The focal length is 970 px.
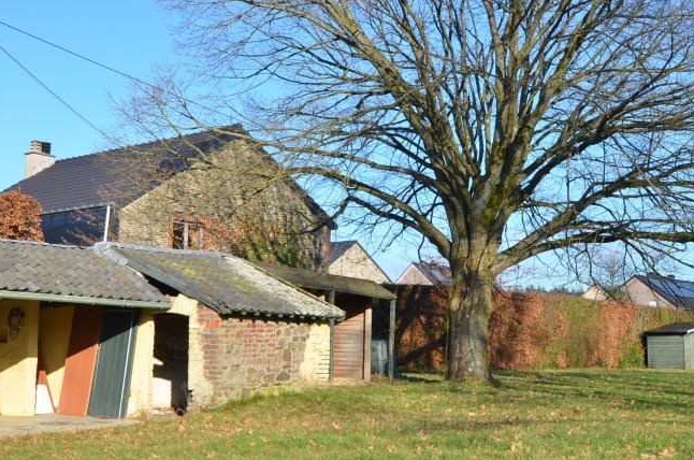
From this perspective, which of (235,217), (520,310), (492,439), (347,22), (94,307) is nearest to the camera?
(492,439)

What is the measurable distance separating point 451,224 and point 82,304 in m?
8.45

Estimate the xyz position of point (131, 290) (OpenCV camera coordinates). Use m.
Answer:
(-3.77, 1.06, 16.79)

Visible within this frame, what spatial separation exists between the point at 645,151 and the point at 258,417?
29.6 ft

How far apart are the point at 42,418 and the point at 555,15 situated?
12.9 metres

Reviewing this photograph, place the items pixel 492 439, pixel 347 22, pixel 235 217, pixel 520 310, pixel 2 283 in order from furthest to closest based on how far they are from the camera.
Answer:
pixel 520 310, pixel 235 217, pixel 347 22, pixel 2 283, pixel 492 439

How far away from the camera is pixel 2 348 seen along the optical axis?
56.8ft

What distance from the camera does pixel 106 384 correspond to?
1699 cm

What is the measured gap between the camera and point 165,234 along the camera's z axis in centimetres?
2949

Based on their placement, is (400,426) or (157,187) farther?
(157,187)

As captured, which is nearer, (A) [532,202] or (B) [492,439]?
(B) [492,439]

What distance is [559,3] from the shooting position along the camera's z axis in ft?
67.1

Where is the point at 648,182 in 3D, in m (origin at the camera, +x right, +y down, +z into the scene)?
(5.72, -0.91, 18.88)

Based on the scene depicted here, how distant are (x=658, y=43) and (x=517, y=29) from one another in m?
2.91

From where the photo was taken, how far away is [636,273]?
787 inches

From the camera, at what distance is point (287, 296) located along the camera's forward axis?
68.5ft

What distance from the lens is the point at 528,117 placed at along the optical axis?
20025 millimetres

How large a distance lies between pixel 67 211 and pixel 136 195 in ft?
20.9

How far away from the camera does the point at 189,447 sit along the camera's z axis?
39.3 ft

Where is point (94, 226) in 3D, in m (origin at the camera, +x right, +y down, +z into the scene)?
(-7.57, -0.11, 28.69)

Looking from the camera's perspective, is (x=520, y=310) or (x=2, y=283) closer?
(x=2, y=283)

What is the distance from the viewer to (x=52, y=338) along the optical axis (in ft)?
59.4

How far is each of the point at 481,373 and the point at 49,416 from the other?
9.53 m
